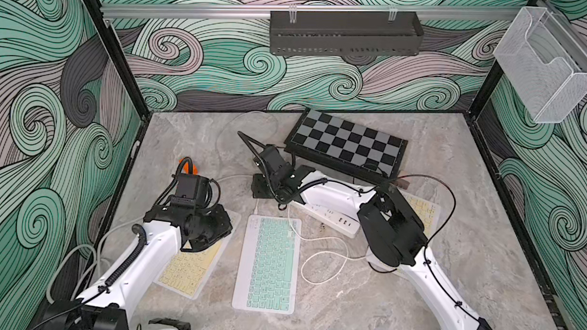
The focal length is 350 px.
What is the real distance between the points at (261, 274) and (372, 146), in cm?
50.8
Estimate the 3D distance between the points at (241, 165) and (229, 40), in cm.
38.7
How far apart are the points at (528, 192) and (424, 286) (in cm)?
59.0
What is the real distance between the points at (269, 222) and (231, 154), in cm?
28.2
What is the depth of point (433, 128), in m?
1.197
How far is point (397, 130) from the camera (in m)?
1.190
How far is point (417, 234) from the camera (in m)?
0.633
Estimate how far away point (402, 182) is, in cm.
102.5
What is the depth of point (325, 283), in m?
0.861
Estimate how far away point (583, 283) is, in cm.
81.9
